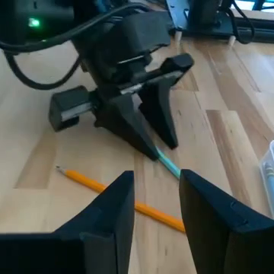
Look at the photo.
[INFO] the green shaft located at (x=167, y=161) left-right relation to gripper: Right
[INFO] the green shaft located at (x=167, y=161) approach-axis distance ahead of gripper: 15 centimeters
